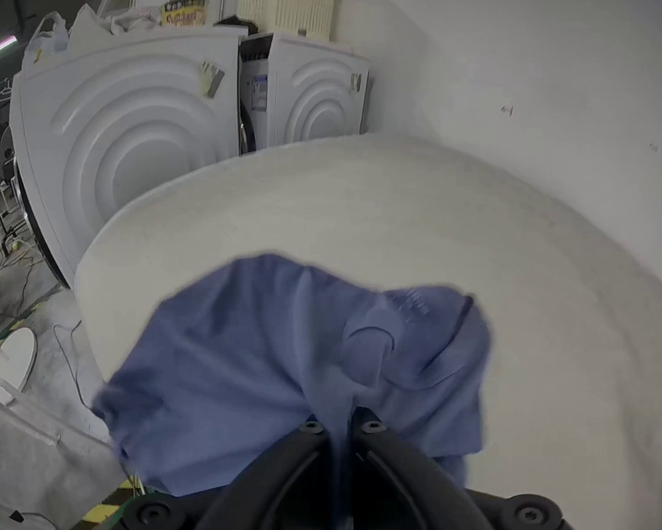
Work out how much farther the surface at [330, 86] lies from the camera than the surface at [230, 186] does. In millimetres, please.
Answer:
414 mm
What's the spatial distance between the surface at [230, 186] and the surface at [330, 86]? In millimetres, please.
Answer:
688 mm
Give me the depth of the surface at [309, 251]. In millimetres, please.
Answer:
272 mm
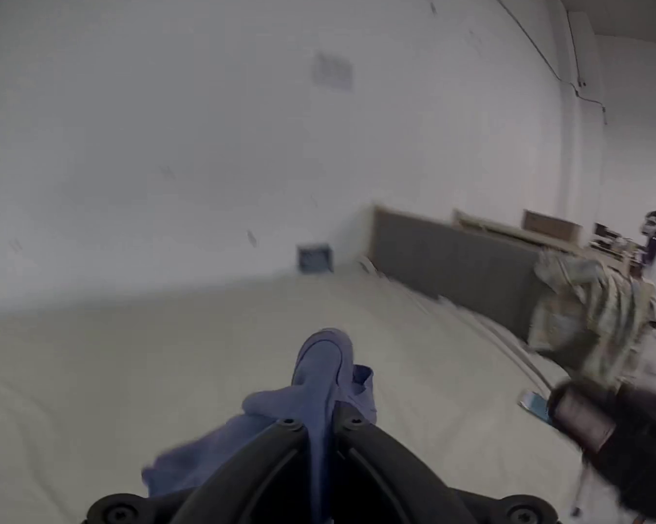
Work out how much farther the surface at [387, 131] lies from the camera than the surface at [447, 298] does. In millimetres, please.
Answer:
366 mm
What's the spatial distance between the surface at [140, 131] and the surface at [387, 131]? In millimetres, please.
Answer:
1127 mm
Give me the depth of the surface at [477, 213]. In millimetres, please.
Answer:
1981 mm
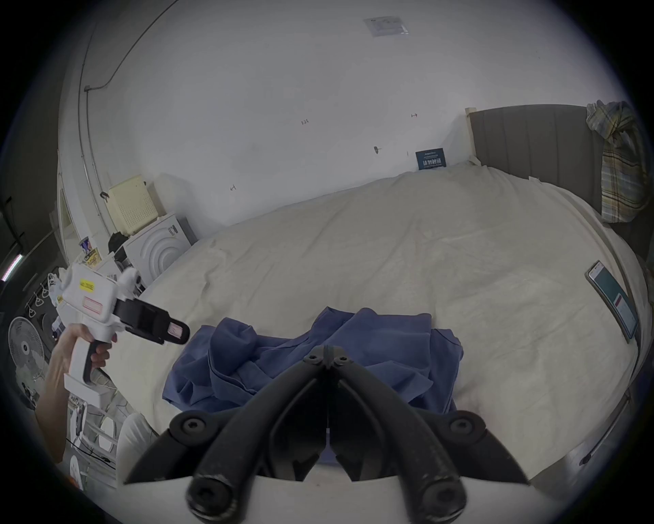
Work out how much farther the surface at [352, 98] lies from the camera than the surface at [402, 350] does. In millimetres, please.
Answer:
640 mm
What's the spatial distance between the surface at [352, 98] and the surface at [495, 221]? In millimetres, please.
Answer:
968 mm
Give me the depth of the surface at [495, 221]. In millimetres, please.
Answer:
316 mm
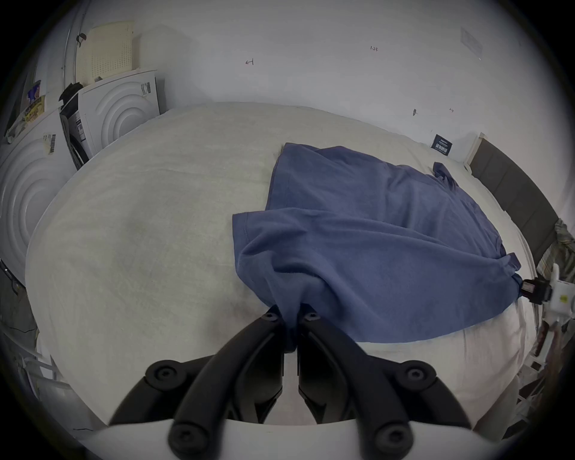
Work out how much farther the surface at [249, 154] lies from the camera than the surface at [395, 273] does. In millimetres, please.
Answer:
126 mm
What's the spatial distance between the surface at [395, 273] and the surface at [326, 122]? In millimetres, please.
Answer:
575 mm
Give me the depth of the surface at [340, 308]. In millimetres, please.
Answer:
130 mm
